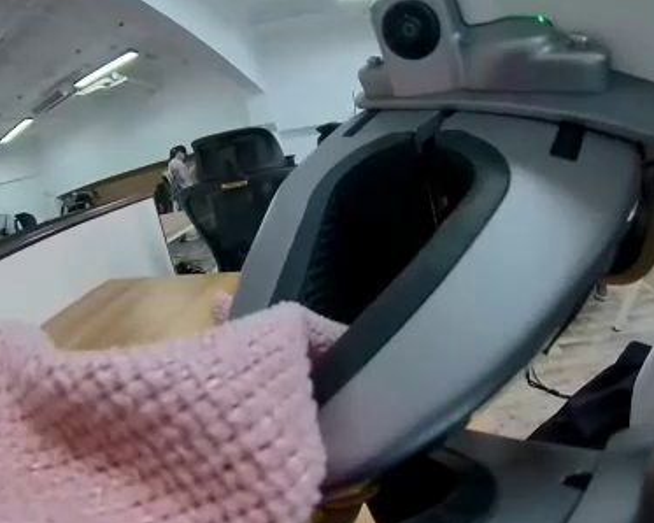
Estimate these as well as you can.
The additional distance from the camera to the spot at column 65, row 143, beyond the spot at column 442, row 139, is 340.6 cm.
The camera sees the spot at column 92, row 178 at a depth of 393.5 cm.
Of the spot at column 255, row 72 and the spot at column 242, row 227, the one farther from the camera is the spot at column 255, row 72.
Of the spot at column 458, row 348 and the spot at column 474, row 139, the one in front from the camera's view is the spot at column 458, row 348.
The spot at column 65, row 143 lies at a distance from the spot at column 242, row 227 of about 590.3 cm.
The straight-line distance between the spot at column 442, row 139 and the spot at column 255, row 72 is 441.6 cm.
